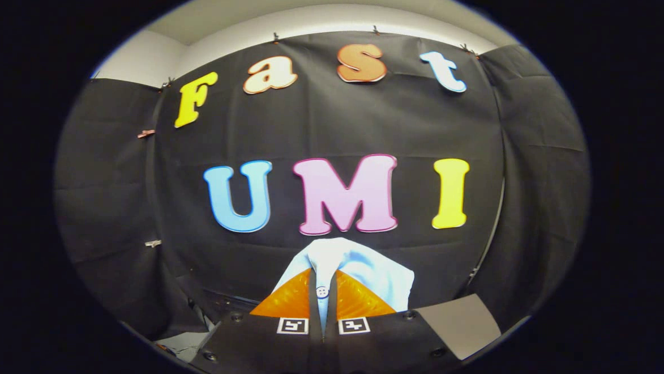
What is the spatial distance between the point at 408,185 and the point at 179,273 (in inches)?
53.22

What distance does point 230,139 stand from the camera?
0.642m

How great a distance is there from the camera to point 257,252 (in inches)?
26.45

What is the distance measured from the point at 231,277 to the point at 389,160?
35.98 inches

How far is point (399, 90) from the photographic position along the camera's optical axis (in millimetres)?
577

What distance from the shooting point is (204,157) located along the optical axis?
2.152 feet

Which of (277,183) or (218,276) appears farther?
(218,276)

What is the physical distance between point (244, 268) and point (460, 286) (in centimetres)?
103.8

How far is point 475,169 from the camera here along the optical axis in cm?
57.3

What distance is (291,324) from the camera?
58 millimetres

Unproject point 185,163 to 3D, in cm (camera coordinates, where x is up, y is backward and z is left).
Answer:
(13.4, -66.6, 68.3)

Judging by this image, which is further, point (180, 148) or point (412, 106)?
point (180, 148)

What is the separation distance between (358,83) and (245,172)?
0.576 meters

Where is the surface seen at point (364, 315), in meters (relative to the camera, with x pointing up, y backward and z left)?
(-0.074, -0.071, -0.017)

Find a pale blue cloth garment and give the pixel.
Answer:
[380,277]

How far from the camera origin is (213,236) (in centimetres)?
68.3

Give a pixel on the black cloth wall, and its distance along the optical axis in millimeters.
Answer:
[326, 127], 613 millimeters

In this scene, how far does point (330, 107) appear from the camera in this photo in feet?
1.991
